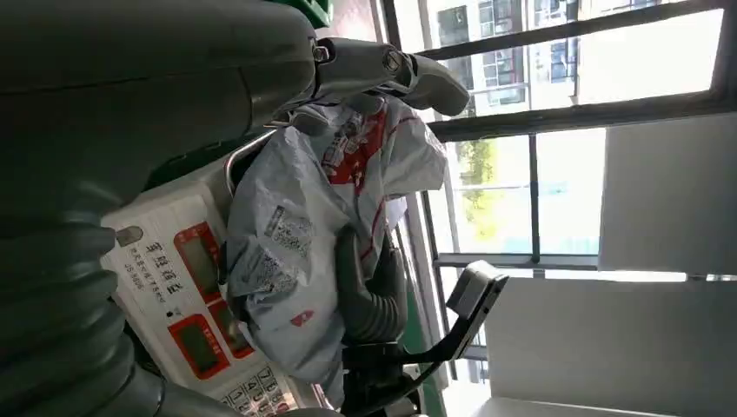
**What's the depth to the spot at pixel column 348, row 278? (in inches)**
approx. 13.3 in

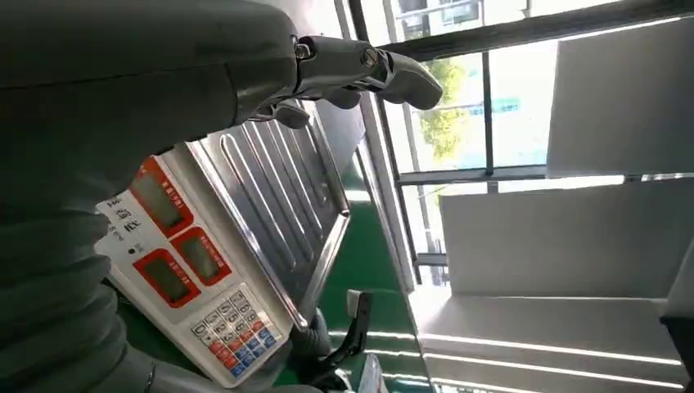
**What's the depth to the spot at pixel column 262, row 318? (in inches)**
approx. 18.2 in

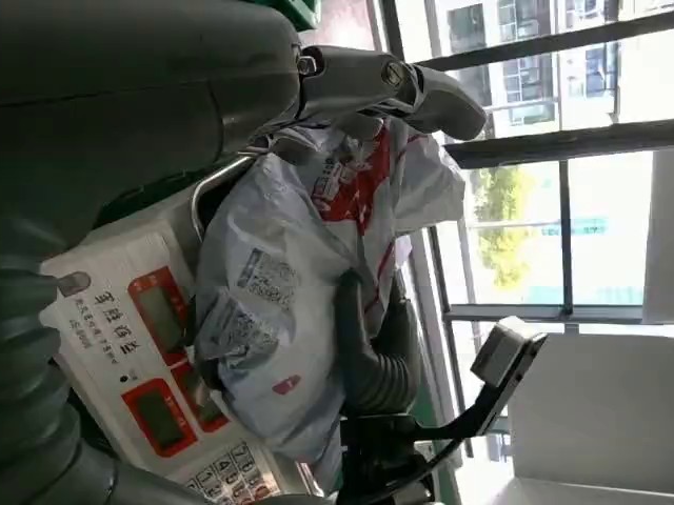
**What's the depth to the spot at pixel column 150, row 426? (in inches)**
approx. 14.9 in

